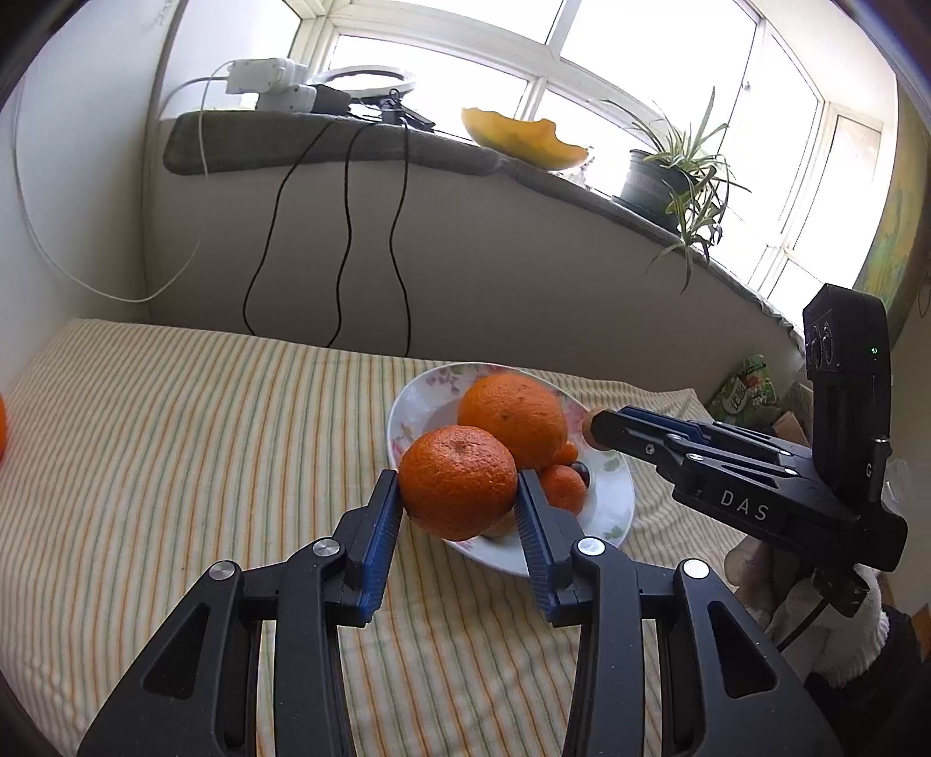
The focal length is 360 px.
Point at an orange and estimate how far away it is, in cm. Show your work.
Location: (457, 477)
Edge pixels: (403, 500), (514, 463)
Size in pixels = sqrt((514 - 403)^2 + (500 - 463)^2) = 117 px
True size: about 3.6 cm
Distance from the camera = focal length * true size / size in pixels = 360 * 3.6 / 117 = 11.1 cm
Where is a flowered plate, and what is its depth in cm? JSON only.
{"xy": [425, 406], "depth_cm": 24.3}
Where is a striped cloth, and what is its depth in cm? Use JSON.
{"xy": [160, 453], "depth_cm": 16.5}
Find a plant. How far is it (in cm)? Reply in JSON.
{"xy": [699, 208], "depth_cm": 35.4}
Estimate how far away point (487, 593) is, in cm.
17.5
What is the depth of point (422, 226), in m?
0.392
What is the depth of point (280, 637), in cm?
4.7
